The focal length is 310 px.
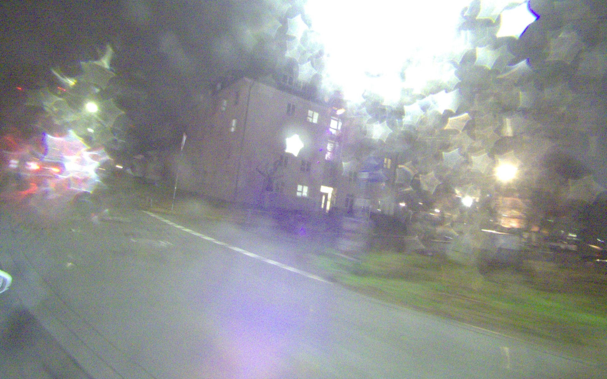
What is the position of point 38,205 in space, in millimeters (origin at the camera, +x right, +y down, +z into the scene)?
(-9279, 249, 10873)

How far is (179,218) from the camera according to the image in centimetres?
1326

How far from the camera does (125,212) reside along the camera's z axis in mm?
12481

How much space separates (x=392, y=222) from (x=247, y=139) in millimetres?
16217

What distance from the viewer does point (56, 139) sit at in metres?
30.9

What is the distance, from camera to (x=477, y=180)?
26.7 feet

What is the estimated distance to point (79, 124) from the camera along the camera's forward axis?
3191 centimetres

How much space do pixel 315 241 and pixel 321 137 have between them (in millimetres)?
24380

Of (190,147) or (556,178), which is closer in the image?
(190,147)

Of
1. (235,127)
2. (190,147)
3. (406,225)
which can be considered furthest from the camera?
(190,147)

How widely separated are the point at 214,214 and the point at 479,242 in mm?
12597

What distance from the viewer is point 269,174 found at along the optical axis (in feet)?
94.7

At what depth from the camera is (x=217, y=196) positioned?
110 feet

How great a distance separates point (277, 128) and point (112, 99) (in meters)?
19.8

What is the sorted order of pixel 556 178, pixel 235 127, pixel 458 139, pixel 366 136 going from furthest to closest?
pixel 556 178 → pixel 235 127 → pixel 458 139 → pixel 366 136

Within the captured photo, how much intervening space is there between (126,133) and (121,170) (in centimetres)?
512

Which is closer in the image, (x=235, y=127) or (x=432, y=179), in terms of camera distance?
(x=235, y=127)

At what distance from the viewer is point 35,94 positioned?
161ft

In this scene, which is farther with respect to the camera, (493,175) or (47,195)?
(47,195)

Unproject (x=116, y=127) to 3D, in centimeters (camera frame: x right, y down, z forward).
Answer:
(-2159, -777, 3576)

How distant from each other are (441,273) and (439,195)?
67659 millimetres

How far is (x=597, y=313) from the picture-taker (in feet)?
20.2

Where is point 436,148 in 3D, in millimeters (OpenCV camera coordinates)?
(4062, -1481, 9625)
